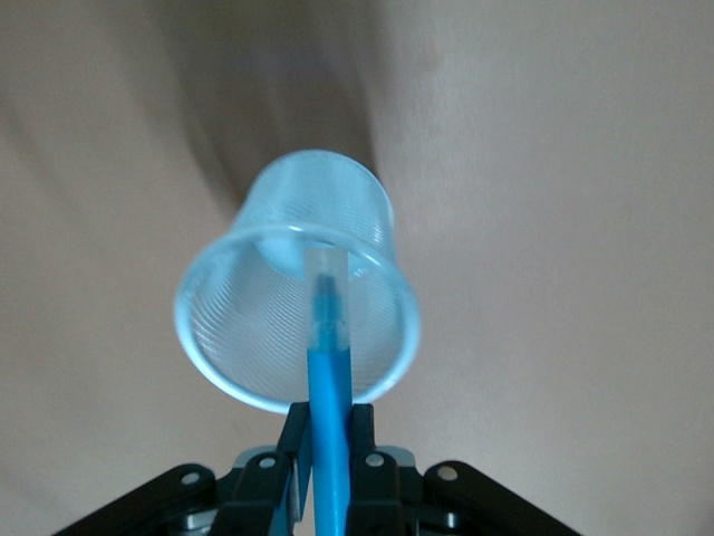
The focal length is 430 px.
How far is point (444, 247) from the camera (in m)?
0.25
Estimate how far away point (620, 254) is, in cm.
25.3
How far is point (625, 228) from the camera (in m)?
0.24
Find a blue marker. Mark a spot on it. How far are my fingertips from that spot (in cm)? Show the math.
Where the fingertips would meet: at (331, 427), depth: about 16.4 cm
Blue marker: at (328, 402), depth: about 14.3 cm
Ahead = object depth - fingertip depth = 14.3 - 16.4 = -2.1 cm
Right of the fingertips: about 0.1 cm
Down from the fingertips: about -1.6 cm
Total distance = sqrt(ahead^2 + right^2 + down^2) = sqrt((-2.1)^2 + 0.1^2 + (-1.6)^2) = 2.6 cm
